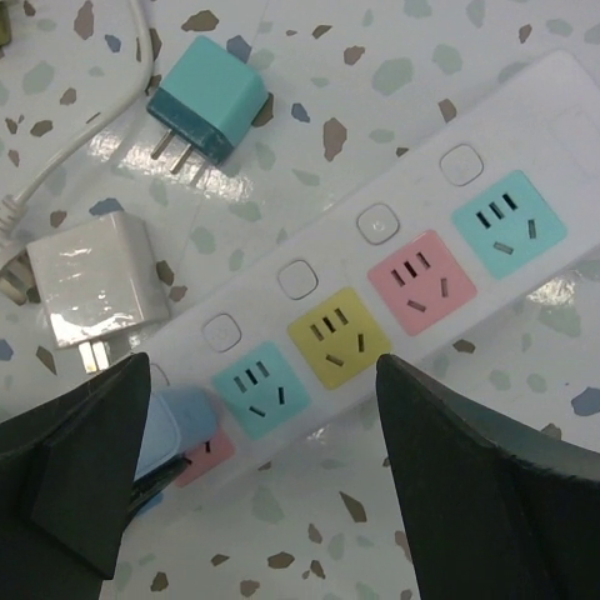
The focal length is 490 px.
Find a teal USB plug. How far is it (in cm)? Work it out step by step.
Location: (210, 96)
Edges: (161, 84), (240, 140)
Span in pixels = sqrt((240 - 161)^2 + (140 - 84)^2) = 97 px
True span ≈ 4.5 cm
Depth = focal length * true span / span in pixels = 490 * 4.5 / 97 = 22.7 cm
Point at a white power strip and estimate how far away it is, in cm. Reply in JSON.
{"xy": [538, 175], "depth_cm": 19.8}
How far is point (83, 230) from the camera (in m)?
0.235
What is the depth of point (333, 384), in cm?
21.4
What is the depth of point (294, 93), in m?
0.245
